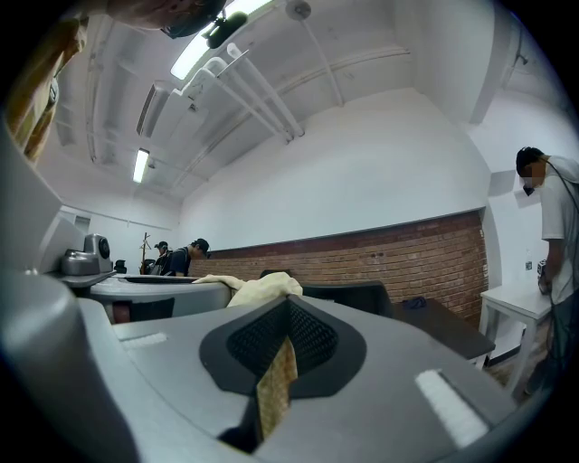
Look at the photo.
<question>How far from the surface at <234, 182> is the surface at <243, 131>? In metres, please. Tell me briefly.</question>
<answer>Roughly 0.83 metres in a straight line.</answer>
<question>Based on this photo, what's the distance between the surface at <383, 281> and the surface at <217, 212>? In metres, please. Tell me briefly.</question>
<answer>Looks like 2.60 metres.</answer>
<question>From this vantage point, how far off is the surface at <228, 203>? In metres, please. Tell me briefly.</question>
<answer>Close to 2.16 metres.</answer>
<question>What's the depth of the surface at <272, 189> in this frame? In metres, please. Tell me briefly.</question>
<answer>About 1.69 metres.</answer>
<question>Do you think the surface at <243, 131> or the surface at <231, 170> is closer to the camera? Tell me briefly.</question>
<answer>Looks like the surface at <243, 131>.</answer>
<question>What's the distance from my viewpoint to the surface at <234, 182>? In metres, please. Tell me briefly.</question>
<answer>2.16 metres from the camera.</answer>
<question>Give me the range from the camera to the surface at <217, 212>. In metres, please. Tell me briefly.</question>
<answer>The surface at <217, 212> sits about 2.30 metres away.</answer>
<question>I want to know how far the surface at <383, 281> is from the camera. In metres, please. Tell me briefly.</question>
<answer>Looks like 1.03 metres.</answer>
